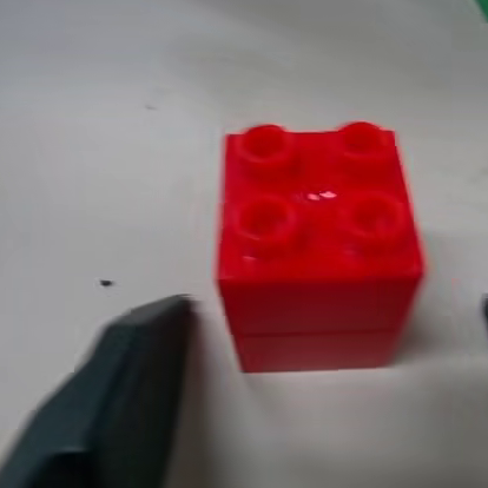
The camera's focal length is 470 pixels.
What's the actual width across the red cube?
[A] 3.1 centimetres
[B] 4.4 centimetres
A
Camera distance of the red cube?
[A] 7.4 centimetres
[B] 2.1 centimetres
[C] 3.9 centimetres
A
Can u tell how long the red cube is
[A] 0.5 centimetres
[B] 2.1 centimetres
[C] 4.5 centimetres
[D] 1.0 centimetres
C
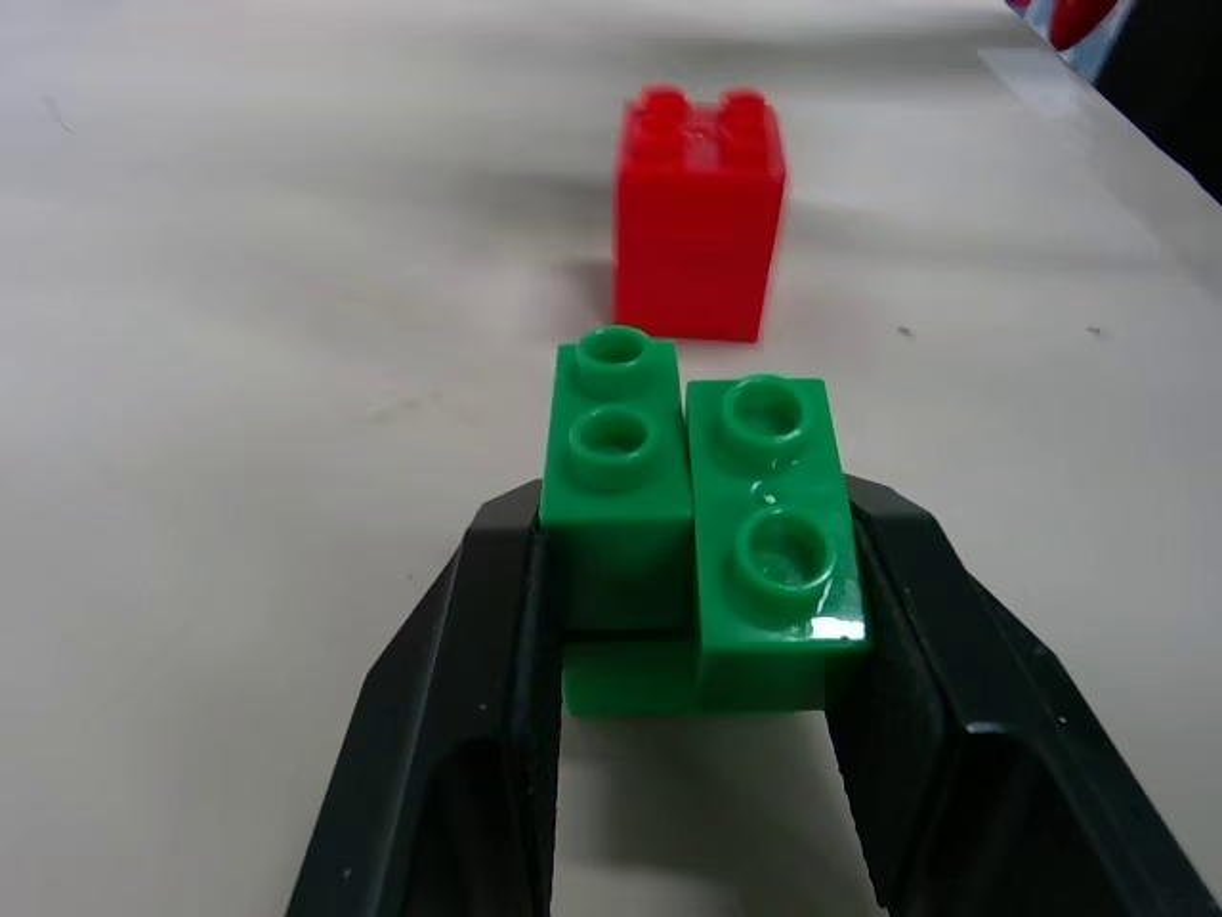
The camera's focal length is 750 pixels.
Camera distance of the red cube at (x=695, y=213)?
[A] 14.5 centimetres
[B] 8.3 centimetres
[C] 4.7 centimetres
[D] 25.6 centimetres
A
